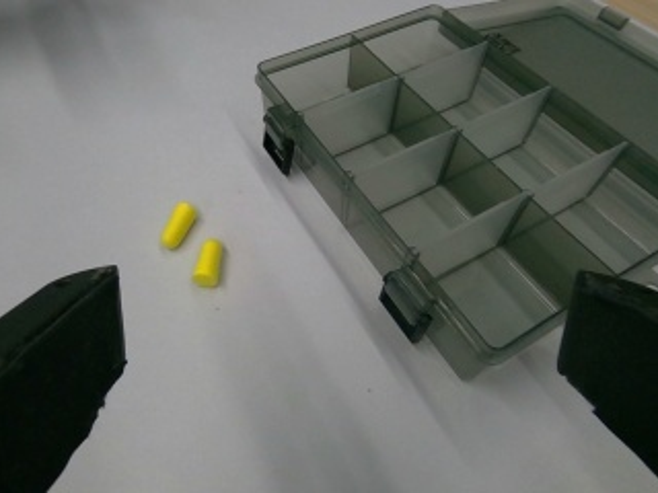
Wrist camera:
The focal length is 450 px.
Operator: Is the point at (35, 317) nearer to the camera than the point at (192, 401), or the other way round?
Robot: The point at (35, 317)
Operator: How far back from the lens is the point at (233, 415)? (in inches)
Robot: 7.4 in
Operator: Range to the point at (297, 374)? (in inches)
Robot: 7.8 in
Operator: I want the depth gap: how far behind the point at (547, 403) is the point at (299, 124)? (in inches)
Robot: 1.3 in
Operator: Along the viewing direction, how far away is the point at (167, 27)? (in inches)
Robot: 13.6 in
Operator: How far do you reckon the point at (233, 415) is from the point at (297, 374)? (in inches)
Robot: 1.3 in
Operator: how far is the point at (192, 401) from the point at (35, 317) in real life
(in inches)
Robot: 5.5 in
